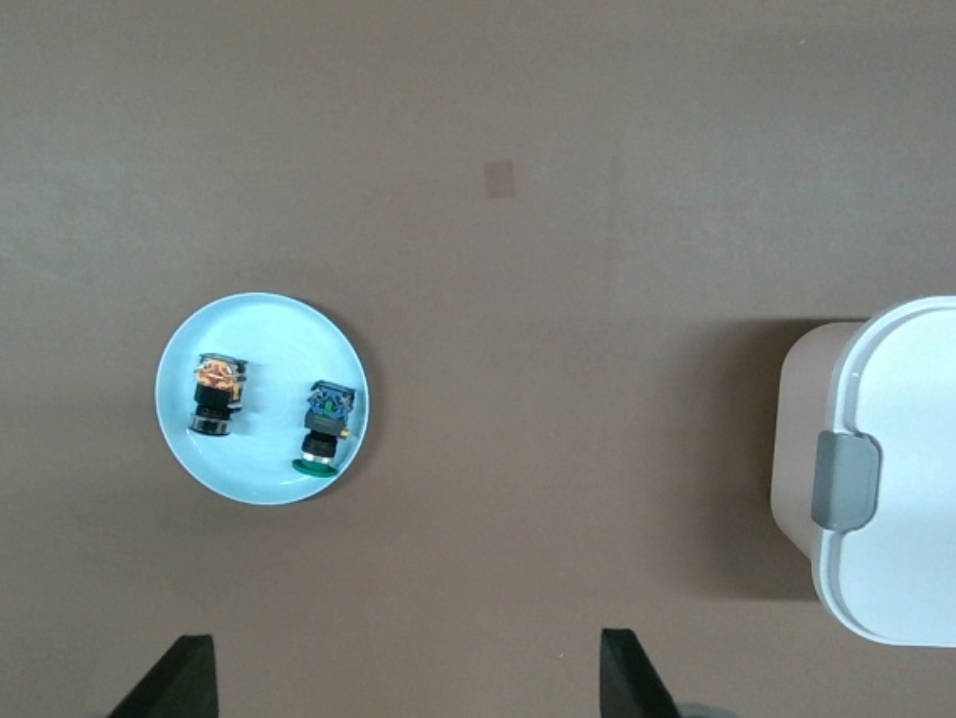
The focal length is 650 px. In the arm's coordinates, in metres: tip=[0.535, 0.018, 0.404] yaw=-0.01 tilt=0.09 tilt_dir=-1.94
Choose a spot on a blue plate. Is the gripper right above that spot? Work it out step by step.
Blue plate: at (289, 343)
Spot straight below the gripper: (457, 389)
Error right in the picture ≈ -0.144 m
Error up in the picture ≈ 0.044 m
Picture right, in the arm's axes = (cos(yaw), sin(yaw)) = (cos(-0.01), sin(-0.01)) = (1.000, -0.010)
Picture up, in the arm's axes = (-sin(yaw), cos(yaw)) = (0.010, 1.000)
Move = error right * picture right + error up * picture up = -0.144 * (1.000, -0.010) + 0.044 * (0.010, 1.000) = (-0.144, 0.045) m
Goal = tip + move = (0.535, 0.018) + (-0.144, 0.045) = (0.391, 0.063) m
Length of the move = sqrt((-0.144)^2 + 0.045^2) = 0.151 m
Lined up (within 0.02 m)? 0.151 >= 0.02, so no
